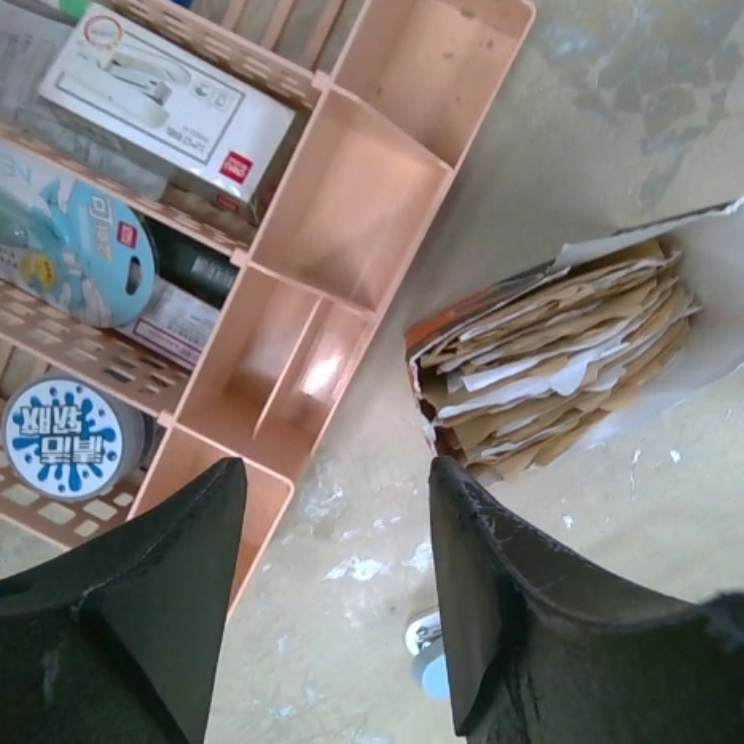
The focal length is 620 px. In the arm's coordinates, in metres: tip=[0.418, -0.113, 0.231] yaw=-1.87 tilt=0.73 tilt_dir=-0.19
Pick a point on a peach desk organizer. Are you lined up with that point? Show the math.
Peach desk organizer: pixel (403, 99)
Going straight down, the gripper lands at: (387, 372)
Error right in the picture ≈ 0.008 m
Error up in the picture ≈ 0.150 m
Picture right, in the arm's axes = (cos(yaw), sin(yaw)) = (cos(-1.87), sin(-1.87)) = (-0.295, -0.956)
Picture up, in the arm's axes = (-sin(yaw), cos(yaw)) = (0.956, -0.295)
Move = error right × picture right + error up × picture up = 0.008 × (-0.295, -0.956) + 0.150 × (0.956, -0.295) = (0.141, -0.052) m
Goal = tip + move = (0.418, -0.113) + (0.141, -0.052) = (0.559, -0.165) m
Length of the move = √(0.141² + (-0.052)²) = 0.150 m
Lined up (within 0.02 m)? 0.150 ≥ 0.02, so no
